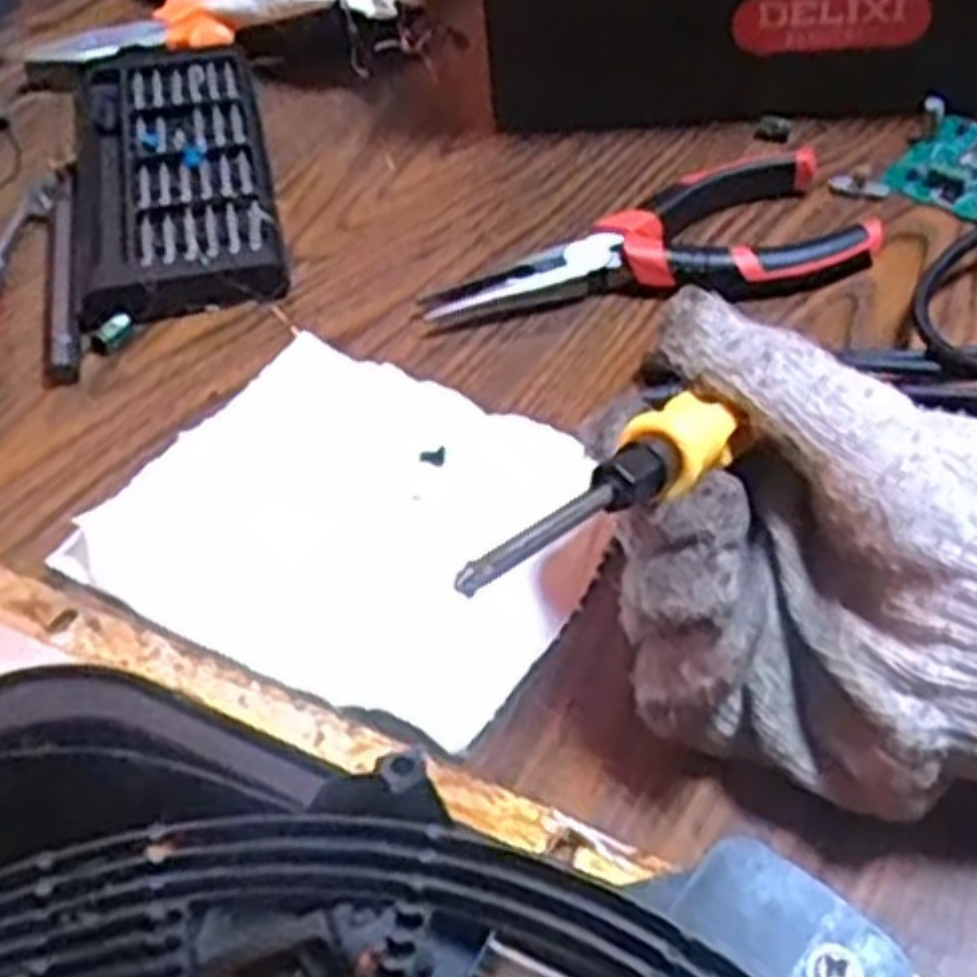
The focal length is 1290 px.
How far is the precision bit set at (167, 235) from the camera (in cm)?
46.6
